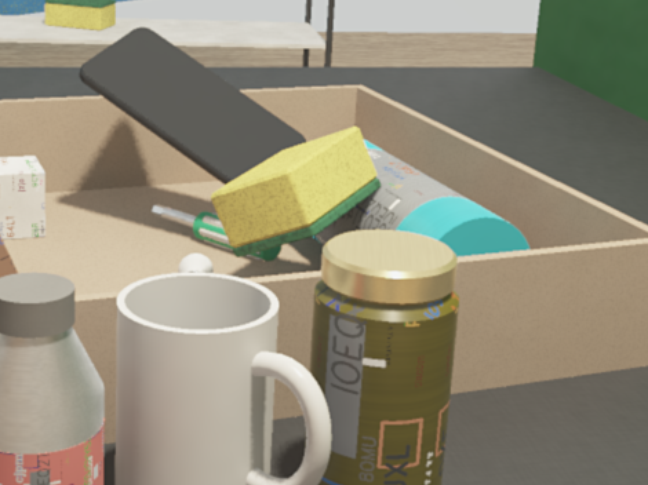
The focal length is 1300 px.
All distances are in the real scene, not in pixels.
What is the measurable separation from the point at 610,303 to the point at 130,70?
37.0 centimetres

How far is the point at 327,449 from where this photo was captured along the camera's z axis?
52.1 centimetres

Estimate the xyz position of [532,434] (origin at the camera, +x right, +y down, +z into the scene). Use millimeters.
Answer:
(104, 96, 657)

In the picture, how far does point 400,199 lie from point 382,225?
0.020 m

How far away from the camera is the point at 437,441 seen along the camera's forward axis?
0.564 m

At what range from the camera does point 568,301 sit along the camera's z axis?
27.88 inches

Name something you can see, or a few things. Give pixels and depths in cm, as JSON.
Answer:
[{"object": "bottle", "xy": [33, 463], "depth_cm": 45.0}, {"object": "sponge", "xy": [295, 193], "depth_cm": 71.9}]

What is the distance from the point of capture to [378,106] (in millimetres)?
1027

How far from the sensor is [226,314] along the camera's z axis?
0.578 meters

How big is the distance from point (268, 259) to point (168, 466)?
0.336 meters

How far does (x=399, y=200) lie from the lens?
0.775 meters

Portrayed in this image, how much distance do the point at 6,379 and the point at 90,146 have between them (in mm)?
552

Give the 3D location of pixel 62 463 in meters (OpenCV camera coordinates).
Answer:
(-0.092, 0.078, 0.455)

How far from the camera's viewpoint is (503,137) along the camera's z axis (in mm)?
1238

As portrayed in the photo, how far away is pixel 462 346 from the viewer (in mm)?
688
